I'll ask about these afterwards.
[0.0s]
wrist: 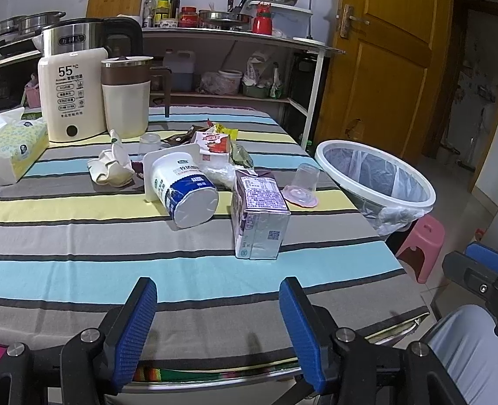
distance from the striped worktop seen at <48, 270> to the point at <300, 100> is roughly 137.0 centimetres
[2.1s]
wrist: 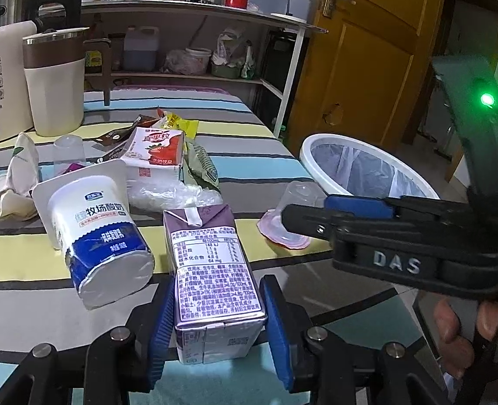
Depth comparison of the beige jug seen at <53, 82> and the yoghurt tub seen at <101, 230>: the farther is the beige jug.
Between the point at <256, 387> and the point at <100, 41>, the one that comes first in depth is the point at <256, 387>.
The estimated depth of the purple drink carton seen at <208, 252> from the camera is 11.6 centimetres.
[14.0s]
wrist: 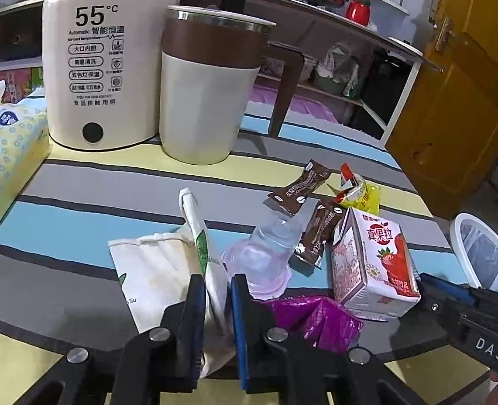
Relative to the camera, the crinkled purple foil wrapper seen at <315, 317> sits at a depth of 11.1 centimetres.
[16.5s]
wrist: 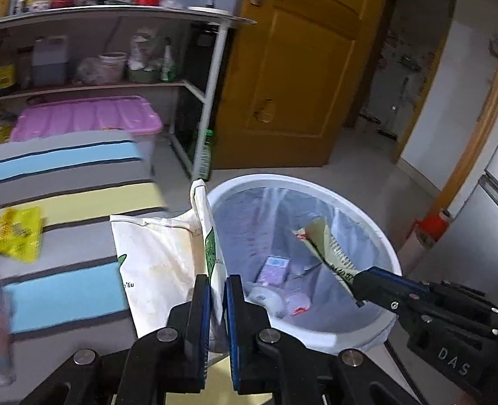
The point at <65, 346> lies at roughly 12.9 centimetres from the camera.
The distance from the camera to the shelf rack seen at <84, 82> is 85.8 centimetres.
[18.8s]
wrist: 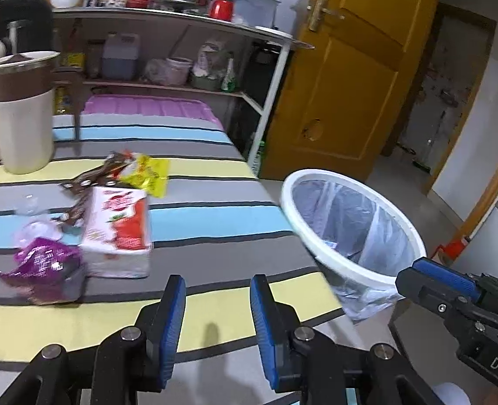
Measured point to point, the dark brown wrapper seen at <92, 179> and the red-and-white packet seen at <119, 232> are 10.9 centimetres apart.
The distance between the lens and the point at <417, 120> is 274.4 centimetres.
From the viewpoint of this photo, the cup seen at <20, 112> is 19.2 centimetres away.
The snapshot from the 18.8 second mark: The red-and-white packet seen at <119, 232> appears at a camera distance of 17.9 centimetres.
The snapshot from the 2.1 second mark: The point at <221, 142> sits 33.0 centimetres from the camera.
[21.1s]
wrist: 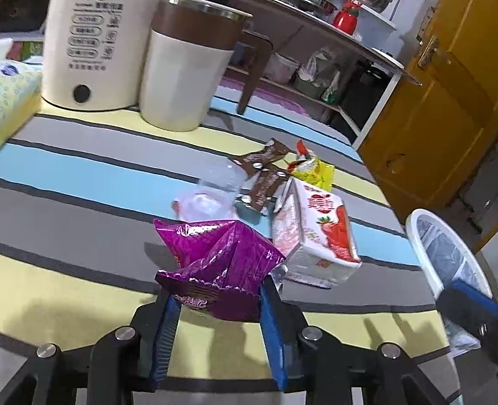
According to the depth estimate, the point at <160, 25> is 19.3 centimetres from the camera.
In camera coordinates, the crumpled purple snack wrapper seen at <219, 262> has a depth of 10.1 centimetres.
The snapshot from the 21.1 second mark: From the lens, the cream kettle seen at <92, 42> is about 18.9 centimetres away.
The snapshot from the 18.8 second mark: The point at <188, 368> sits 14.7 centimetres from the camera.
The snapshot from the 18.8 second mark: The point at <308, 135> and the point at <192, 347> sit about 130.4 centimetres from each other.
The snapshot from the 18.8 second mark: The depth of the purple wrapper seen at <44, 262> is 13.0 centimetres.
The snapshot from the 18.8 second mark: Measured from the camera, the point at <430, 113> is 277.0 centimetres away.
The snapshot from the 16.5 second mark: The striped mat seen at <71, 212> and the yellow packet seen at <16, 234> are 6.6 centimetres apart.
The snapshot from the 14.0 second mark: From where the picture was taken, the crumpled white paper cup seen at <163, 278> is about 13.5 centimetres away.
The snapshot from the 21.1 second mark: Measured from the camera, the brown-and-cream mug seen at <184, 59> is 20.9 centimetres away.
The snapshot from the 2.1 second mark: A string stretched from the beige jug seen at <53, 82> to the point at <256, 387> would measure 35.1 centimetres.
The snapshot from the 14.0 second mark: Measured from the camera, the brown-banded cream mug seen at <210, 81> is 18.6 centimetres away.
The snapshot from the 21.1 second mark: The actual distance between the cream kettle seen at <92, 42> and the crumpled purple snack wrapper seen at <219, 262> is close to 23.7 centimetres.
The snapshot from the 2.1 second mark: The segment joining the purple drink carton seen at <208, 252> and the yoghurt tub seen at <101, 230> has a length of 5.5 centimetres.
